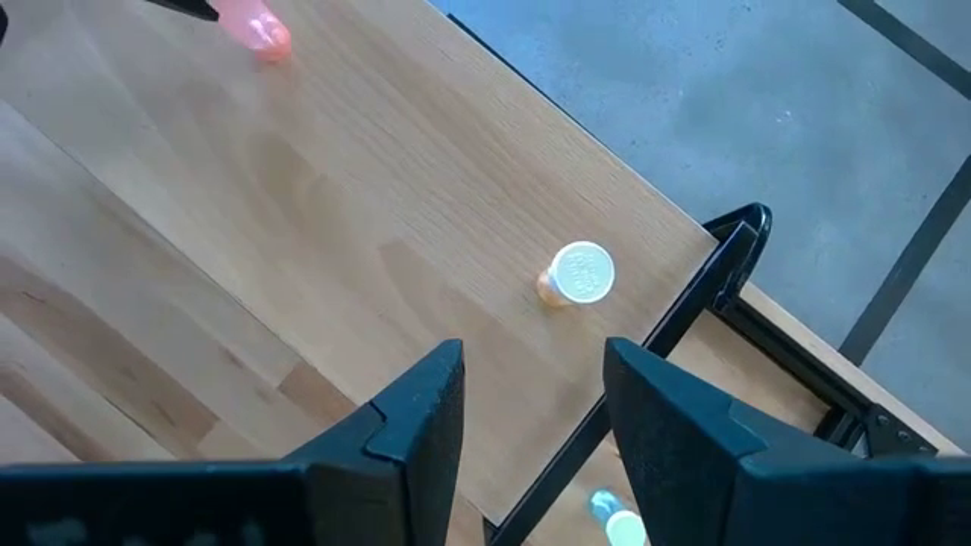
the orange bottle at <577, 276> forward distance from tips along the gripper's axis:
9.7 centimetres
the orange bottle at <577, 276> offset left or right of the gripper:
right 2.3 centimetres
